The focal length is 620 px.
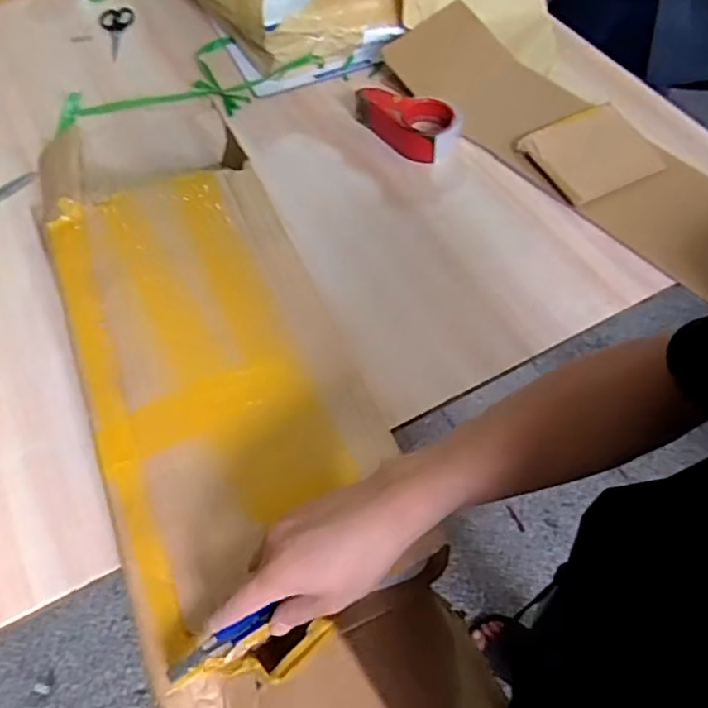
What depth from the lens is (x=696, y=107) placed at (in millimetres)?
1905

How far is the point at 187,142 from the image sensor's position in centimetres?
103.1

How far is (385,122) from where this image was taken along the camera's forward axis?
978 millimetres

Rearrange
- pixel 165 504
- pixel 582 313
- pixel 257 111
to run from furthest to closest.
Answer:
1. pixel 257 111
2. pixel 582 313
3. pixel 165 504

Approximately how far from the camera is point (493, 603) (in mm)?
1373

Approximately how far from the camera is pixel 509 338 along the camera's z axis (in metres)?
0.789

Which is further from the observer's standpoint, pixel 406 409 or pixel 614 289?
pixel 614 289

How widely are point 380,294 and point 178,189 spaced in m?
0.289

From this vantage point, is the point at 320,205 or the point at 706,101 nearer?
the point at 320,205

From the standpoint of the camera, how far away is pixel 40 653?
4.359 ft

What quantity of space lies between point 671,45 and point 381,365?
3.869ft

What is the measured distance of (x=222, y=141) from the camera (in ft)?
3.331

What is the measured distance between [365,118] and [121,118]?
1.362 ft

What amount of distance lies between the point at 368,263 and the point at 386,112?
27.8 centimetres

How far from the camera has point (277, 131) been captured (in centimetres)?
101.5

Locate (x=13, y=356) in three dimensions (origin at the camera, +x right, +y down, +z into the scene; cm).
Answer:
(-43.1, 0.4, 78.9)

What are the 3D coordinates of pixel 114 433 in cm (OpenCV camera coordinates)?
(-23.0, 7.7, 59.9)

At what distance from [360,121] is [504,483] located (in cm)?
77.6

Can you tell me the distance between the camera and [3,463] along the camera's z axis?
0.713m

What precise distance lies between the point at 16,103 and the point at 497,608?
136.9 cm

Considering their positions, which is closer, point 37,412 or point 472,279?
point 37,412

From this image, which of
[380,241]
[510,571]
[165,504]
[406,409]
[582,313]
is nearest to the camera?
[165,504]

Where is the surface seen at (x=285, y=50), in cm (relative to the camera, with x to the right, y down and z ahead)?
(-11.7, -52.0, 106.8)
